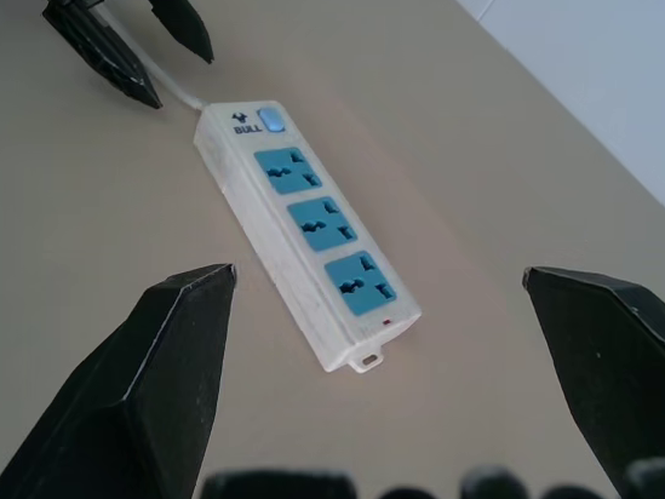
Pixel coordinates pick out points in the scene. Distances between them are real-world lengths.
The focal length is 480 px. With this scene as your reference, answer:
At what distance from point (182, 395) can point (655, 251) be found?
64.6cm

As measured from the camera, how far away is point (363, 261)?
0.996ft

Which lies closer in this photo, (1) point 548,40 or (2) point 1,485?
(2) point 1,485

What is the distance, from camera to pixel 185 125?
1.133 ft

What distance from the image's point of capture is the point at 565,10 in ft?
1.930

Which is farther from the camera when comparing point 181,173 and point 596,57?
point 596,57

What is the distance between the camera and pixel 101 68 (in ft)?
0.959

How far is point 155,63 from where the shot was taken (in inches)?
14.25

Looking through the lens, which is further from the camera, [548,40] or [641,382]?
[548,40]

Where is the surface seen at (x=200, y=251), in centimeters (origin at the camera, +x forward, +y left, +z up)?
(29.3, 8.0, -0.1)

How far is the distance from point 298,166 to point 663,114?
491 millimetres

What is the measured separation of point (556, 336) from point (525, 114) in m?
0.609

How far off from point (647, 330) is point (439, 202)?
377mm

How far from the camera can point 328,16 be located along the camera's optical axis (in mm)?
540

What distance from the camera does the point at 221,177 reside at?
1.033 feet

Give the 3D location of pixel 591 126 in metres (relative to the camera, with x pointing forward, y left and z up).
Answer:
(0.606, -0.338, 0.161)

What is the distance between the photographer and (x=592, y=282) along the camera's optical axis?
0.079 m

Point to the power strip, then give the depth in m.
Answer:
[305, 233], 0.290 m
